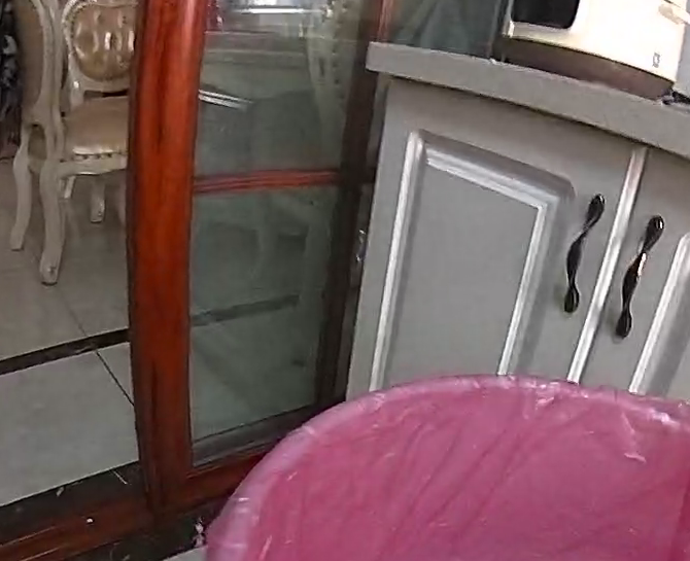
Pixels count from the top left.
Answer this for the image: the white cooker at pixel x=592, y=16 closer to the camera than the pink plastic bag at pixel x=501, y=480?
No.

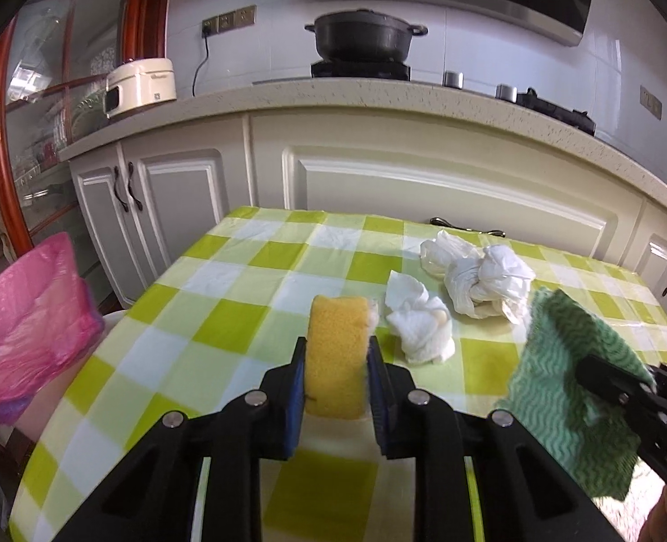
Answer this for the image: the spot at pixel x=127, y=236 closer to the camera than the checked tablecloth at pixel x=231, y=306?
No.

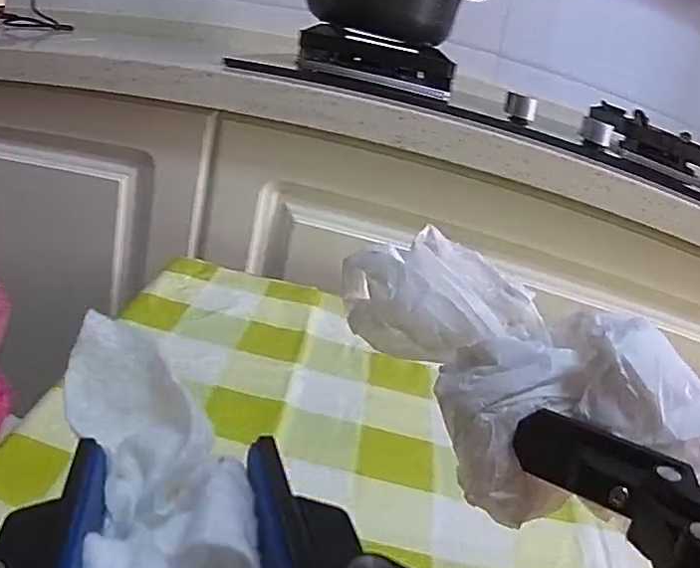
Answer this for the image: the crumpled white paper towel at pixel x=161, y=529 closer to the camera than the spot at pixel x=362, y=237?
Yes.

